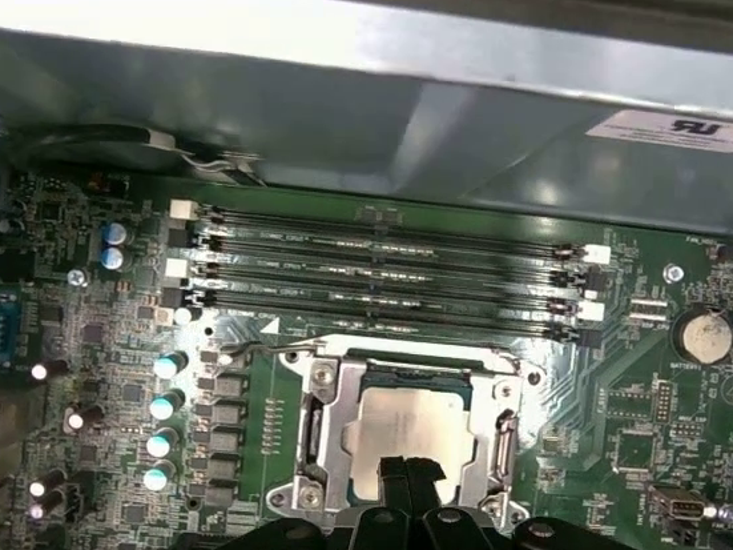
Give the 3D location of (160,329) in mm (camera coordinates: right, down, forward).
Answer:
(-78, 21, 199)

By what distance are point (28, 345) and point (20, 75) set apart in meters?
0.123

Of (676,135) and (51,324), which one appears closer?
(676,135)

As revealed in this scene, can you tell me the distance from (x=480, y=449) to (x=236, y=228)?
0.124 meters

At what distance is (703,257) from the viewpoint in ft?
0.683

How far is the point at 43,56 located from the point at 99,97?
2.4 cm

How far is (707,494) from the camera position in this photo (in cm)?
21.0

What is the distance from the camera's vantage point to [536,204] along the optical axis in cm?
18.8

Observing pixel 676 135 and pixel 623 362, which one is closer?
pixel 676 135

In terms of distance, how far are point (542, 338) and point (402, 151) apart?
0.343 ft

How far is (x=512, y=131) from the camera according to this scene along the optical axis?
108 mm

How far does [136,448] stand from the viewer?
7.85 inches

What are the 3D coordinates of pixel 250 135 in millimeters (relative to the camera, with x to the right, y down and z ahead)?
(-32, -39, 148)

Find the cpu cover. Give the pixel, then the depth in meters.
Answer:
(319, 420), 0.198 meters

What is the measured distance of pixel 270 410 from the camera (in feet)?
0.661

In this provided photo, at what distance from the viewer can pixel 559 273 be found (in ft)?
0.661

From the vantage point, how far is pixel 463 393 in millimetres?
199

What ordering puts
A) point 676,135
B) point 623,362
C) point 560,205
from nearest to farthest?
point 676,135 < point 560,205 < point 623,362
